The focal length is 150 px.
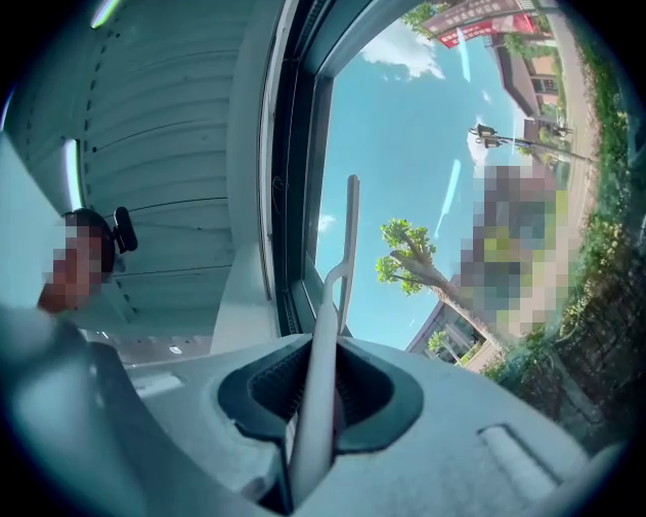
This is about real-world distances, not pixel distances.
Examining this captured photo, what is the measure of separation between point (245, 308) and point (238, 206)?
35.75 inches

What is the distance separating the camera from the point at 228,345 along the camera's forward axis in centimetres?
39.4

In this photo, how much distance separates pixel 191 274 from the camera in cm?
135.7

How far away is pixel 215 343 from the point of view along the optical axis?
1.278 ft

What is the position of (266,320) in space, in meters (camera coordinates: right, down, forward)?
(-0.195, 0.215, 0.499)

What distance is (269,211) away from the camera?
461 mm

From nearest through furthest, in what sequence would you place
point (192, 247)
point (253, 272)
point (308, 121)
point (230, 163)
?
point (308, 121)
point (253, 272)
point (230, 163)
point (192, 247)

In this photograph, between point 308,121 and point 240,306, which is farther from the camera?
point 240,306

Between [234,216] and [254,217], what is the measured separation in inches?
8.18

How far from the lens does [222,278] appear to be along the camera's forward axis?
1.501 meters

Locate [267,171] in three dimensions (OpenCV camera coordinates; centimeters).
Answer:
(-15.8, -24.8, 39.8)

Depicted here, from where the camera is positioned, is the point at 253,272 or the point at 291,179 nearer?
the point at 291,179

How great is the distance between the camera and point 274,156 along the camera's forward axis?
1.243ft

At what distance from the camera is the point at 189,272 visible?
1342 mm

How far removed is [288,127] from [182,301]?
2.086 metres

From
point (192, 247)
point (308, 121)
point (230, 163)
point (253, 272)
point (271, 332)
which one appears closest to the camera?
point (308, 121)

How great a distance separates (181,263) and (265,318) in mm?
1462

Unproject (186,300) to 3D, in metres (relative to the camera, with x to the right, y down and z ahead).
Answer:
(-1.590, 0.484, 1.449)

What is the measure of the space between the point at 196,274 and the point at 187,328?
0.845 m

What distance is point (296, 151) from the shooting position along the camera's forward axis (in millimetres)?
372

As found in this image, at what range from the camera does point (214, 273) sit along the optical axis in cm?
144.4

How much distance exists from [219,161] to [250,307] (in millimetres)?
1236

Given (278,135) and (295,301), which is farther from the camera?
(295,301)
